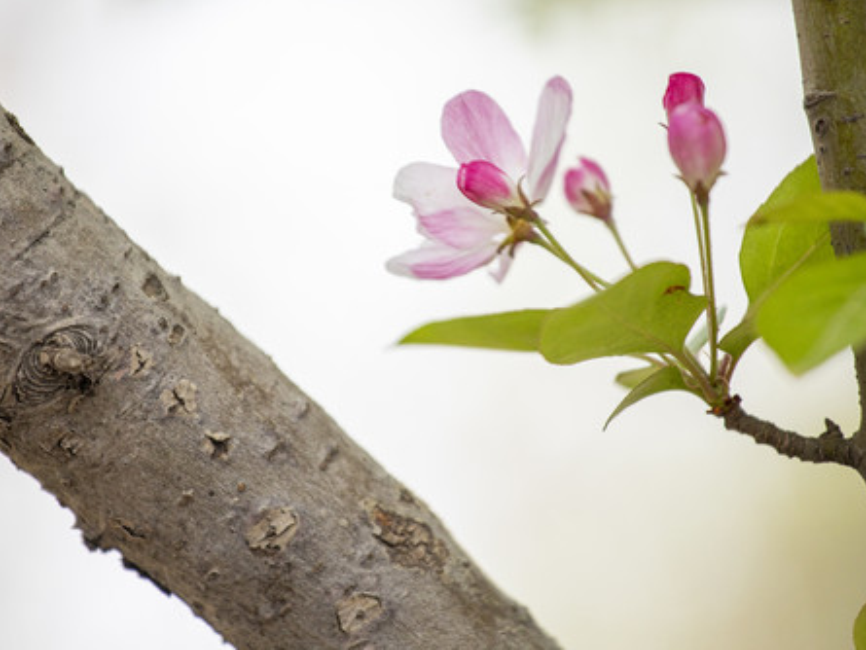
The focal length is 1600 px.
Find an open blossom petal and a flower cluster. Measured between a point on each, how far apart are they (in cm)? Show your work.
Open blossom petal: at (547, 137), depth ~ 28.3 cm
Flower cluster: at (524, 180), depth ~ 29.5 cm
Difference in the image plane ~ 0.7 cm
Depth difference = 29.5 - 28.3 = 1.2 cm
Straight-line distance = sqrt(difference in the image plane**2 + depth difference**2) = sqrt(0.7**2 + 1.2**2) = 1.4 cm
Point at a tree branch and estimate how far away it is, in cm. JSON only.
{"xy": [789, 438], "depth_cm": 29.3}
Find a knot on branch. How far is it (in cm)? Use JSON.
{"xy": [59, 364], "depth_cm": 29.7}
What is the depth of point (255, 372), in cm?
32.2
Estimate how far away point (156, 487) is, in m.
0.308
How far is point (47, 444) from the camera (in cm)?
30.6
